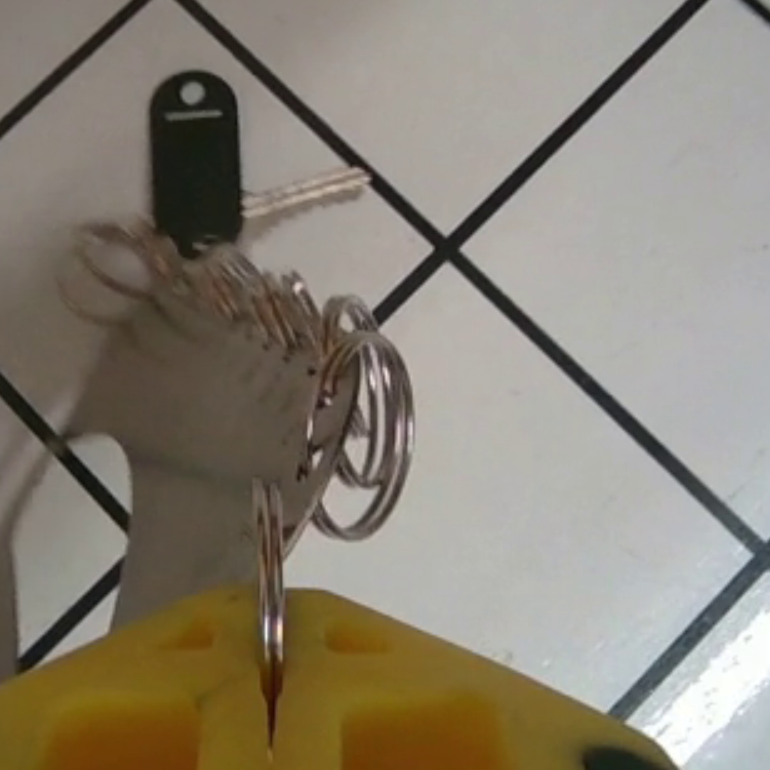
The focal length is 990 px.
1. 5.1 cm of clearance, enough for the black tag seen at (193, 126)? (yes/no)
Yes
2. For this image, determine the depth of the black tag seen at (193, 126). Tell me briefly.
In this image, the depth of the black tag seen at (193, 126) is roughly 0.246 m.
